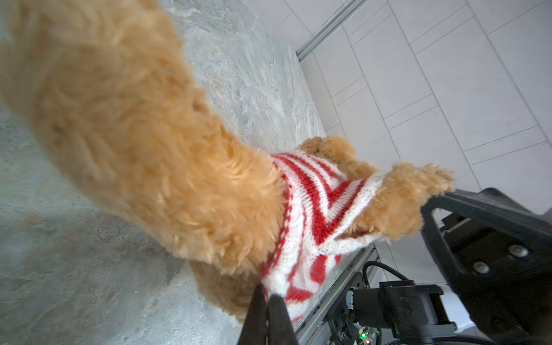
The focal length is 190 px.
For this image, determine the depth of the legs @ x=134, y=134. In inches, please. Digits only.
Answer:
2.0
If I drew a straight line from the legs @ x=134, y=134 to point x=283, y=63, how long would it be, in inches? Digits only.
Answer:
26.0
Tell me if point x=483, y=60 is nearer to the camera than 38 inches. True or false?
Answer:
true
